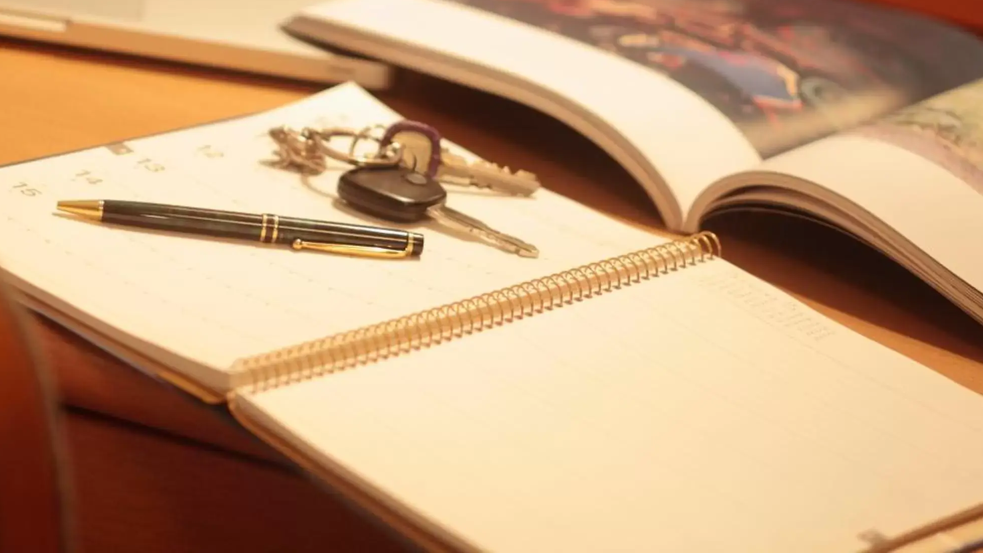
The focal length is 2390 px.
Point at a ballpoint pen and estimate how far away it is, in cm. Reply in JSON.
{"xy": [253, 227], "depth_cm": 82.7}
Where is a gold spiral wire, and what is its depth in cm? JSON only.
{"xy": [467, 318], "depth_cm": 78.8}
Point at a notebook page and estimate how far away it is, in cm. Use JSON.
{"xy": [240, 278], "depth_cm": 80.2}
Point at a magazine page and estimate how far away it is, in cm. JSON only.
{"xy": [666, 61], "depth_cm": 97.9}
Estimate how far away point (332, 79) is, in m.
0.989
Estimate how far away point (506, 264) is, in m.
0.843
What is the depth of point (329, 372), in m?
0.753
